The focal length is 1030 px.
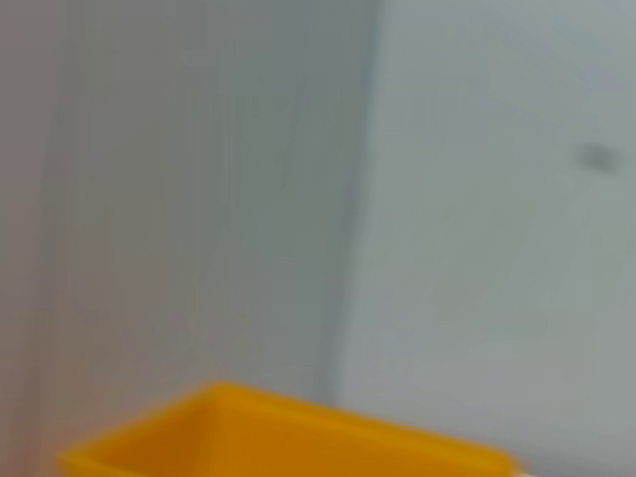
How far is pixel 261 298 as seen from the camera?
2.481 ft

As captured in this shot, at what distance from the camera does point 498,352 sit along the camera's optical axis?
0.86 meters

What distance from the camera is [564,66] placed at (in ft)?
2.66

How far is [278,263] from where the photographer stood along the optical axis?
2.530 feet

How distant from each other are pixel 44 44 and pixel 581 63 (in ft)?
1.52

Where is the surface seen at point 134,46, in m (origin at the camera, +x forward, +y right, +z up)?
(0.551, -0.098, 0.103)

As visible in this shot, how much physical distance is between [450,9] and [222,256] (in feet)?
1.00

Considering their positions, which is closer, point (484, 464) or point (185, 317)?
point (484, 464)

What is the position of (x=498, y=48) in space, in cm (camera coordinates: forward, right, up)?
(82.8, 14.7, 15.5)

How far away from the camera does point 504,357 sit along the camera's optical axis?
0.86 m

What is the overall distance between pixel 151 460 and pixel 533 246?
40.3 centimetres

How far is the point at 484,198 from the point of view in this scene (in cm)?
84.9

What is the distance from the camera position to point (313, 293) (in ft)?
2.77

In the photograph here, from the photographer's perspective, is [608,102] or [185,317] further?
[608,102]

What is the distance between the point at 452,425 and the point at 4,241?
499 mm

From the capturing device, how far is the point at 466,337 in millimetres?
872

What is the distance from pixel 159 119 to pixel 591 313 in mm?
413

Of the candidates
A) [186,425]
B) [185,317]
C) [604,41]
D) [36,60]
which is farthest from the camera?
[604,41]

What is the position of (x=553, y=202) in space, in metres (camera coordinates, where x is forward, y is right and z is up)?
(0.827, 0.191, 0.029)

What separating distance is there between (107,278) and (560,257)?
0.40 m

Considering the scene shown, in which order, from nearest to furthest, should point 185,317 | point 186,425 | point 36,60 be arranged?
point 36,60
point 186,425
point 185,317

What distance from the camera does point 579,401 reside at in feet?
2.76

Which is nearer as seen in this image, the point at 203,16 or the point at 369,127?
the point at 203,16
